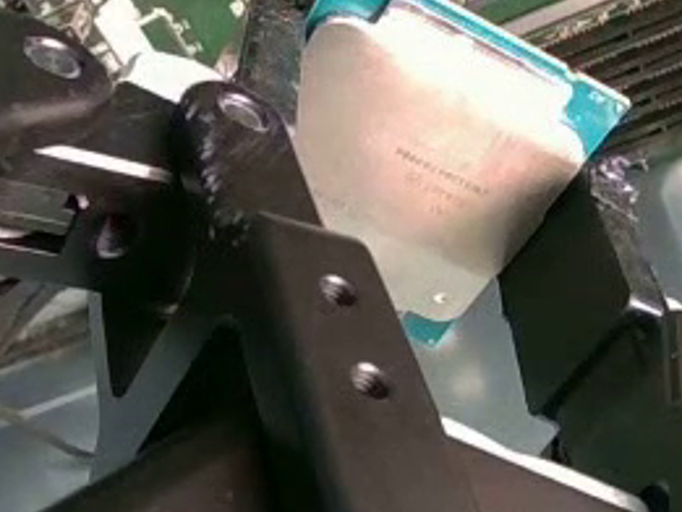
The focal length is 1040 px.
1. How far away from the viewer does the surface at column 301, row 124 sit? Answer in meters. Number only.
0.140
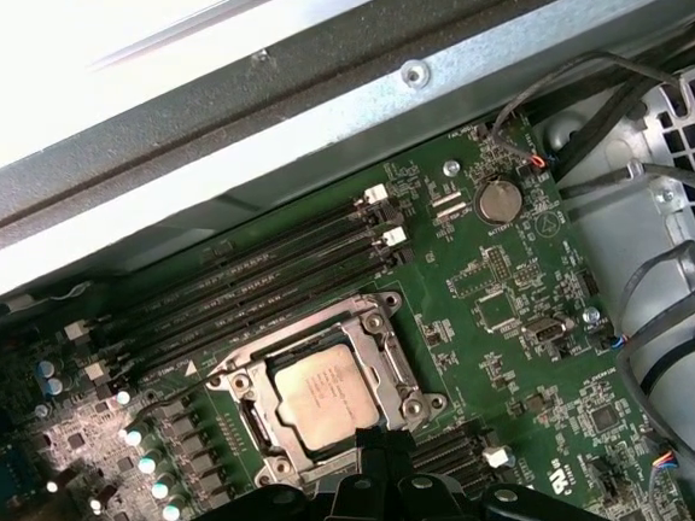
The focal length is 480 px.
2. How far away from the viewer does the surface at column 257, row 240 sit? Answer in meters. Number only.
0.228
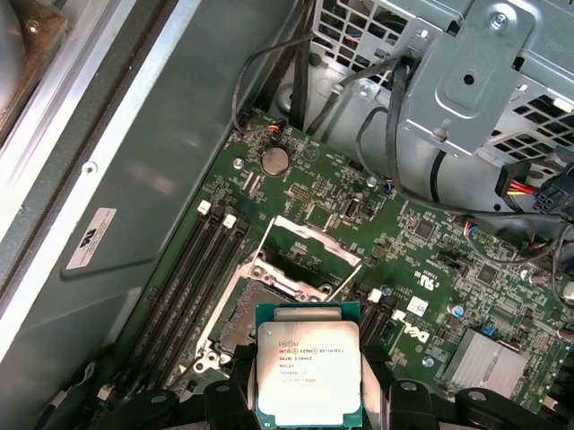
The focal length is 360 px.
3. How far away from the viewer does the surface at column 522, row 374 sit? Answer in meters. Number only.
0.264
